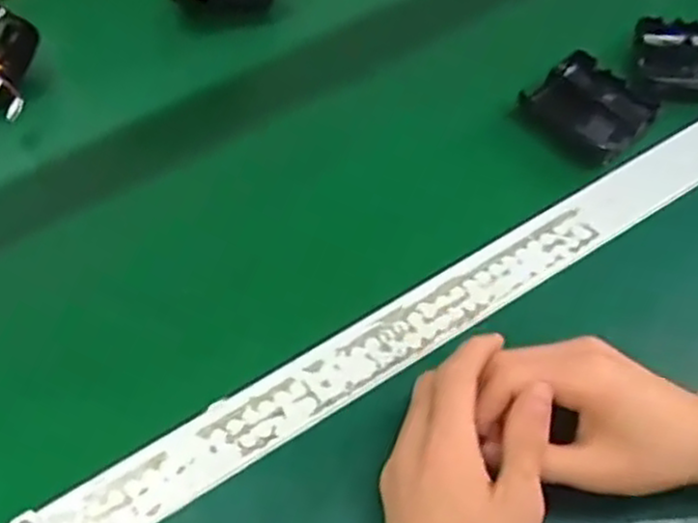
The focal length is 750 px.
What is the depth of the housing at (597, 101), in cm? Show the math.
Endpoints: (546, 75), (638, 140)
Actual size ≈ 8.1 cm
Size in pixels = √((638 − 546)² + (140 − 75)²) = 113 px
Distance from the camera = focal length × actual size / size in pixels = 750 × 8.1 / 113 = 53.8 cm
